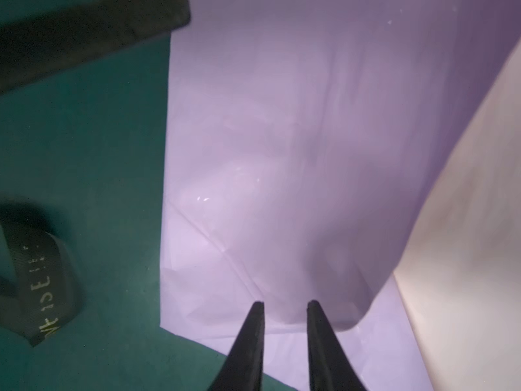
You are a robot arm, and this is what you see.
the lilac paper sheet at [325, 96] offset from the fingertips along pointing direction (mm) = 104
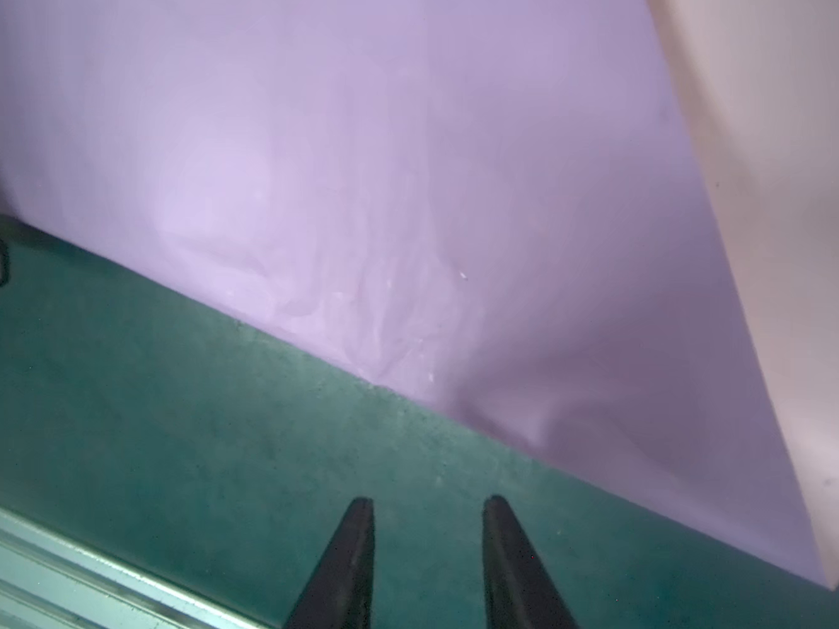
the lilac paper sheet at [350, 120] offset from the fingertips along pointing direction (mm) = 54
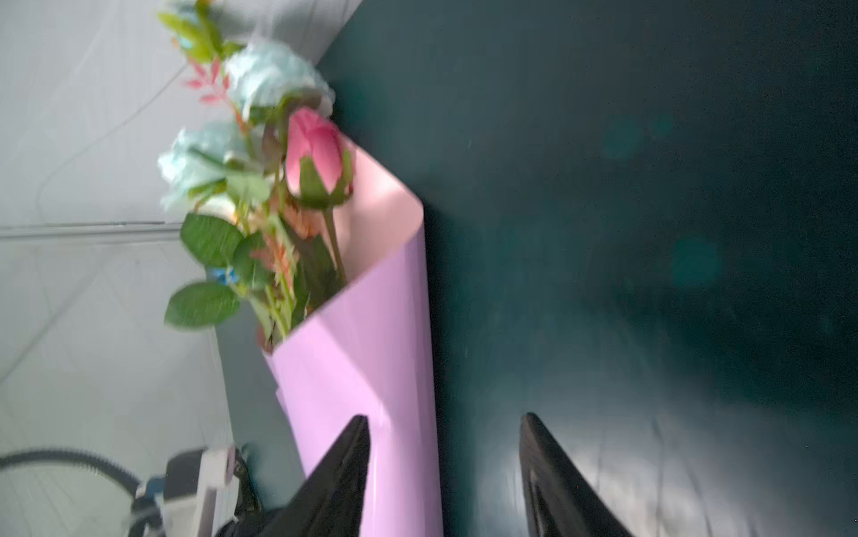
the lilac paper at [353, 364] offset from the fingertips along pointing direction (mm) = 43
